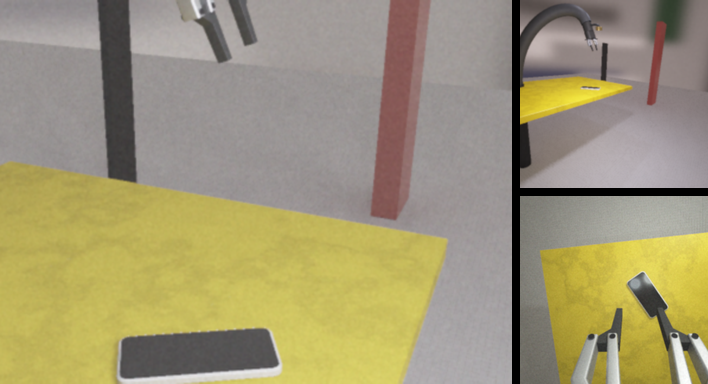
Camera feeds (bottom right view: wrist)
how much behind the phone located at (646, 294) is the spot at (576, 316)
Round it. Approx. 9 cm
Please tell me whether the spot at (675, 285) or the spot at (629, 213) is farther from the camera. The spot at (629, 213)
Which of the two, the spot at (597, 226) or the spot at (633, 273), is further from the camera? The spot at (597, 226)
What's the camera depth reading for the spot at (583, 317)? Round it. Approx. 47 cm
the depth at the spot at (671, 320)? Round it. Approx. 39 cm
